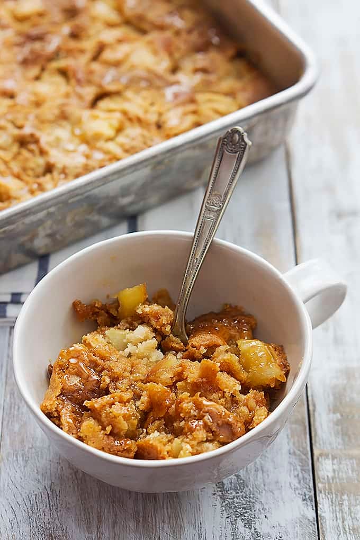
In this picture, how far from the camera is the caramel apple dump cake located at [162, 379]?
0.434 m
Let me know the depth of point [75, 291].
0.465 m
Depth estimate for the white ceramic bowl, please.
0.480 m
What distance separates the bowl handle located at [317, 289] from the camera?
0.453 m
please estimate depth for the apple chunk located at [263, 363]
0.439 m
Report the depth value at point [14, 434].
0.480 m
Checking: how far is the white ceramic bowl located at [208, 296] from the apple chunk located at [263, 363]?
0.052 m
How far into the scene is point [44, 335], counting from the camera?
0.454 m
